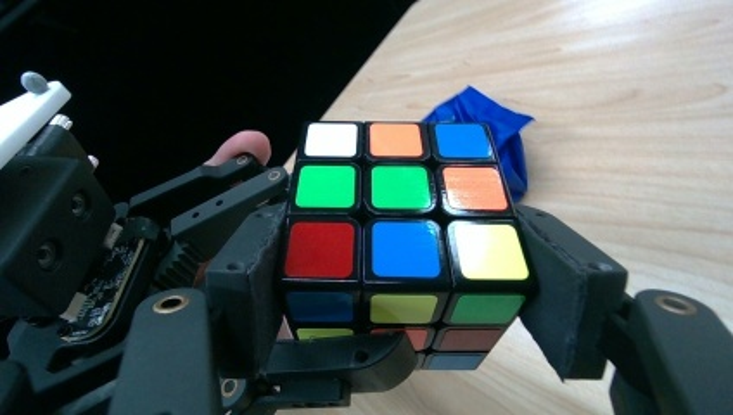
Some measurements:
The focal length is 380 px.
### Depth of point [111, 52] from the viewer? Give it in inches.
29.5 inches

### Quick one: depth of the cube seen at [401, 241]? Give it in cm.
8.1 centimeters

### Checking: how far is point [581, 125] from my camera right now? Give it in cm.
25.4 centimeters

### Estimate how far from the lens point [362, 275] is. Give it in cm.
7.6 centimeters

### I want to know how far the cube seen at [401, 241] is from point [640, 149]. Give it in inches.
8.3 inches

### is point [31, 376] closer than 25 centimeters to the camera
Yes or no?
Yes

